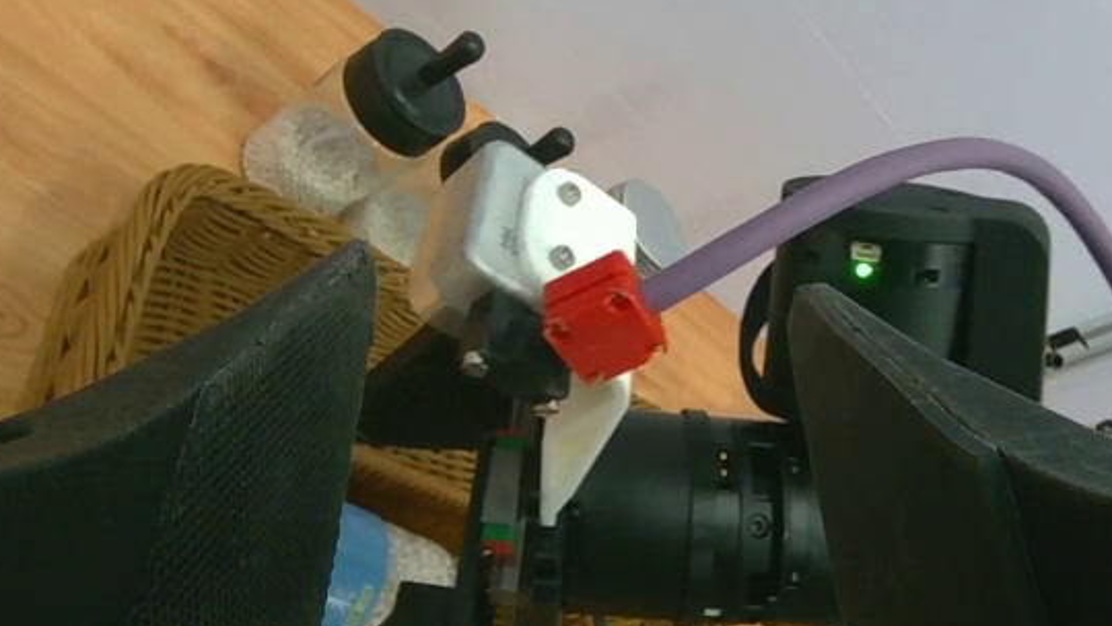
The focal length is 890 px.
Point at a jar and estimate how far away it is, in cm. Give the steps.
Location: (332, 147)
Endpoints: (333, 69), (411, 167)
Apparent size = √((411 − 333)² + (167 − 69)²) = 125 px
Physical size ≈ 6.2 cm
Distance from the camera = focal length × physical size / apparent size = 890 × 6.2 / 125 = 44.1 cm
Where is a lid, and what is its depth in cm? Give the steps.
Location: (400, 75)
Endpoints: (410, 155), (414, 34)
Apparent size = √((414 − 410)² + (155 − 34)²) = 121 px
Physical size ≈ 6.3 cm
Distance from the camera = focal length × physical size / apparent size = 890 × 6.3 / 121 = 46.3 cm
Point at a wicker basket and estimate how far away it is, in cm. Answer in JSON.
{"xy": [211, 239], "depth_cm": 39.9}
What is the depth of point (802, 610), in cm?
23.2
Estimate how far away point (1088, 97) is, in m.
0.681
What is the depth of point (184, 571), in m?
0.074
